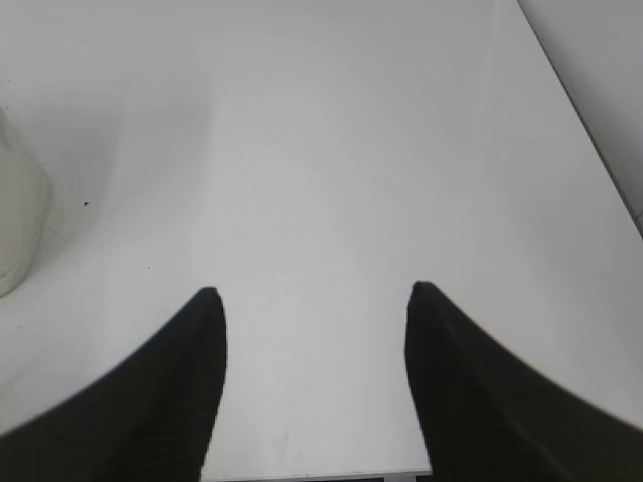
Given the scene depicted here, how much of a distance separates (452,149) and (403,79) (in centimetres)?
10.3

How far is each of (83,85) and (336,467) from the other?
42.1 centimetres

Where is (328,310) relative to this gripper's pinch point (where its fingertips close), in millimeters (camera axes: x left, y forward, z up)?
(-4, 232, -38)

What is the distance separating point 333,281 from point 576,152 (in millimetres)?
259

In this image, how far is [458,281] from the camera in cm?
36.9

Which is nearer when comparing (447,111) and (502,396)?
(502,396)

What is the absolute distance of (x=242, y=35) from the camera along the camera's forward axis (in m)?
0.544

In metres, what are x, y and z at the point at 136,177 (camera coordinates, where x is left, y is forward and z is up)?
(0.160, 0.423, 0.039)

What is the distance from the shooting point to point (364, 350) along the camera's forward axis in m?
0.336

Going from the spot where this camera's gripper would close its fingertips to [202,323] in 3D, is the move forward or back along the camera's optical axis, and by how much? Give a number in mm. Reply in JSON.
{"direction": "back", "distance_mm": 24}

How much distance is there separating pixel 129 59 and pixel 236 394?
14.69 inches

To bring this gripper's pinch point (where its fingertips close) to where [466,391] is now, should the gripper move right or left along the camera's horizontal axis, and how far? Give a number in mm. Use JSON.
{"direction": "right", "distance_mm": 24}

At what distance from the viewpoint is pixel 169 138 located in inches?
17.76

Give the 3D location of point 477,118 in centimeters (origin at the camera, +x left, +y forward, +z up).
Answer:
(-14.7, 47.2, 9.9)

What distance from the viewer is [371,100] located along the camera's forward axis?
486mm

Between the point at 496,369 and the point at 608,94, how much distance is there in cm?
49.9

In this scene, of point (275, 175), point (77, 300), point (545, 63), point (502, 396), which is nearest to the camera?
point (502, 396)

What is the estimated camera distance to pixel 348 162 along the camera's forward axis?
43.8 centimetres

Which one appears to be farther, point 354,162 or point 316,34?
point 316,34

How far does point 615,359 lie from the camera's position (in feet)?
1.099

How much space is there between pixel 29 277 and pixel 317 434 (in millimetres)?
239

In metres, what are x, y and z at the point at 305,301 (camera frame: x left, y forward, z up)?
(0.013, 0.357, -0.057)

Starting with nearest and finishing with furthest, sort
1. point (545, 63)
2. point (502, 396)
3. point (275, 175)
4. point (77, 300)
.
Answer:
point (502, 396)
point (77, 300)
point (275, 175)
point (545, 63)

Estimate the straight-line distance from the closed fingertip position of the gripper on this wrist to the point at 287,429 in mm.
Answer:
213

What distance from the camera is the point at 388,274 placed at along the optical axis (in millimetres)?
371

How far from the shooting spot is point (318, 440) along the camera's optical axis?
303 mm

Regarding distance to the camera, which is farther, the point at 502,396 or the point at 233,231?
the point at 233,231
